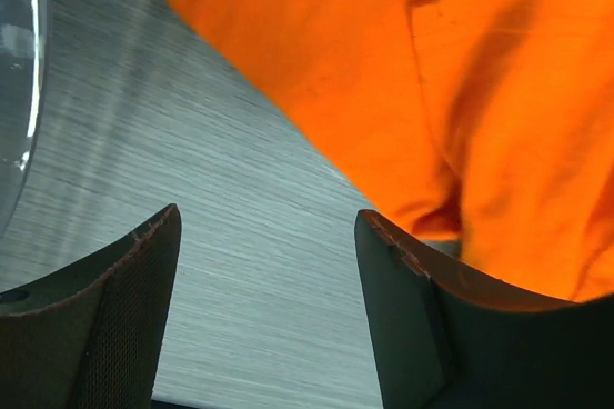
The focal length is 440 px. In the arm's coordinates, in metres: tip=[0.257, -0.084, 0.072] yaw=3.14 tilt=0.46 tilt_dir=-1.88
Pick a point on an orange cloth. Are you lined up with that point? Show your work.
Orange cloth: at (458, 42)
Where the gripper would land: (252, 148)
Error right in the image ≈ 0.093 m
Error up in the image ≈ 0.047 m
Image right, in the arm's axes = (cos(yaw), sin(yaw)) = (cos(3.14), sin(3.14)) = (-1.000, 0.002)
Image up, in the arm's axes = (-sin(yaw), cos(yaw)) = (-0.002, -1.000)
Move = error right × image right + error up × image up = 0.093 × (-1.000, 0.002) + 0.047 × (-0.002, -1.000) = (-0.093, -0.047) m
Goal = tip + move = (0.257, -0.084) + (-0.093, -0.047) = (0.164, -0.131) m
Length of the move = √((-0.093)² + (-0.047)²) = 0.104 m
Lined up (within 0.02 m)? 0.104 ≥ 0.02, so no
